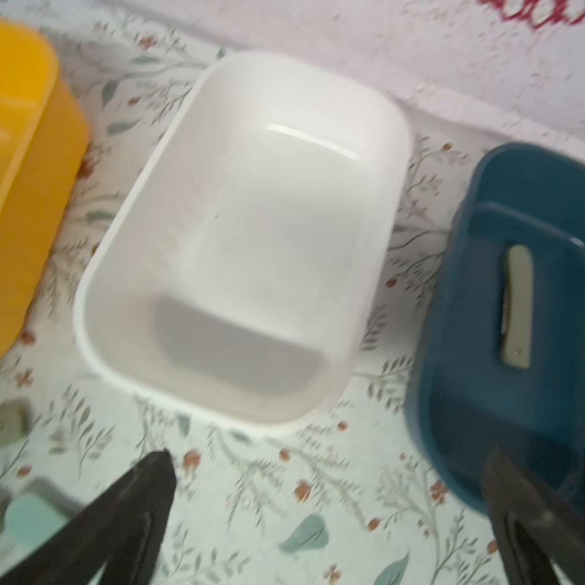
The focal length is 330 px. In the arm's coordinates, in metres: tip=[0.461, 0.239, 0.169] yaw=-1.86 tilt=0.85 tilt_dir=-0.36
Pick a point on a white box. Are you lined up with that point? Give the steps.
White box: pixel (271, 228)
Going straight down, the gripper lands at: (312, 445)
Error right in the image ≈ -0.040 m
Error up in the image ≈ 0.158 m
Image right, in the arm's axes = (cos(yaw), sin(yaw)) = (cos(-1.86), sin(-1.86)) = (-0.285, -0.958)
Image up, in the arm's axes = (-sin(yaw), cos(yaw)) = (0.958, -0.285)
Move = error right × image right + error up × image up = -0.040 × (-0.285, -0.958) + 0.158 × (0.958, -0.285) = (0.163, -0.007) m
Goal = tip + move = (0.461, 0.239) + (0.163, -0.007) = (0.624, 0.232) m
Distance to move = √(0.163² + (-0.007)²) = 0.163 m
Lined up (within 0.02 m)? 0.163 ≥ 0.02, so no
